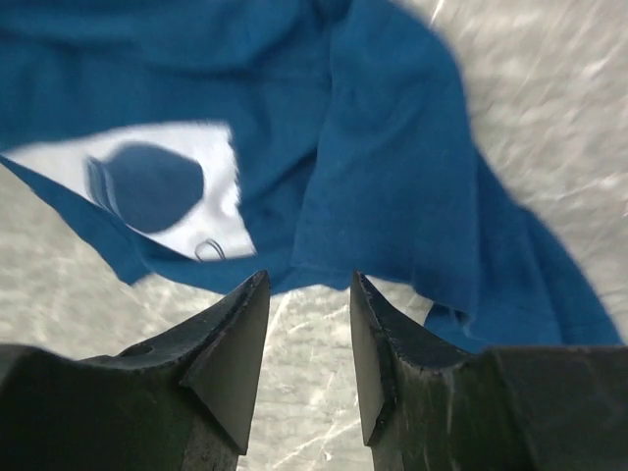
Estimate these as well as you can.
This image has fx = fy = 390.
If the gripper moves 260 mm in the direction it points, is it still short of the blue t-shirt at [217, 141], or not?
no
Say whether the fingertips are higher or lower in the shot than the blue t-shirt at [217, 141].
lower
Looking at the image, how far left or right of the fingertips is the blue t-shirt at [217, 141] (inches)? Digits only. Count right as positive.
-2.2
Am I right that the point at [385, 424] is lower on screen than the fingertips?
yes
